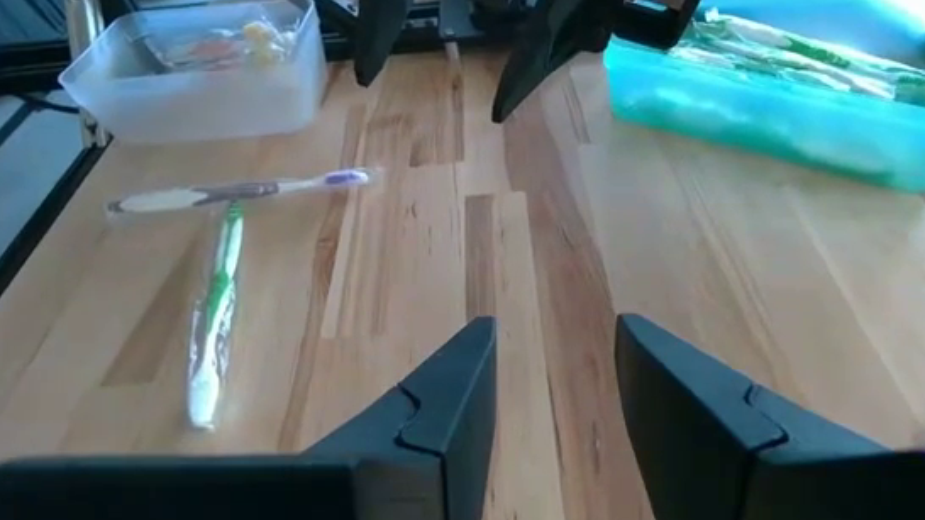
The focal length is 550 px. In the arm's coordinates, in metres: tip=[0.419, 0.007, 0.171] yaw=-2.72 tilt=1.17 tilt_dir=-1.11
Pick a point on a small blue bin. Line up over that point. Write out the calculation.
Small blue bin: at (895, 144)
Spot straight below the gripper: below the picture
Offset right in the picture ≈ 0.223 m
Offset up in the picture ≈ 0.230 m
Picture right, in the arm's axes = (cos(yaw), sin(yaw)) = (cos(-2.72), sin(-2.72)) = (-0.912, -0.409)
Picture up, in the arm's axes = (-sin(yaw), cos(yaw)) = (0.409, -0.912)
Move = offset right · picture right + offset up · picture up = 0.223 · (-0.912, -0.409) + 0.230 · (0.409, -0.912) = (-0.109, -0.301) m
Target = tip + move = (0.419, 0.007) + (-0.109, -0.301) = (0.310, -0.294) m
Distance to move = √((-0.109)² + (-0.301)²) = 0.320 m
Lined up to begin with (within 0.02 m)? 0.320 ≥ 0.02, so no
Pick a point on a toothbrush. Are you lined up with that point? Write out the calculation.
Toothbrush: at (205, 385)
Spot straight below the gripper: below the picture
Offset right in the picture ≈ -0.194 m
Offset up in the picture ≈ 0.093 m
Picture right, in the arm's axes = (cos(yaw), sin(yaw)) = (cos(-2.72), sin(-2.72)) = (-0.912, -0.409)
Picture up, in the arm's axes = (-sin(yaw), cos(yaw)) = (0.409, -0.912)
Move = offset right · picture right + offset up · picture up = -0.194 · (-0.912, -0.409) + 0.093 · (0.409, -0.912) = (0.215, -0.005) m
Target = tip + move = (0.419, 0.007) + (0.215, -0.005) = (0.634, 0.002) m
Distance to move = √(0.215² + (-0.005)²) = 0.215 m
Lined up (within 0.02 m)? 0.215 ≥ 0.02, so no
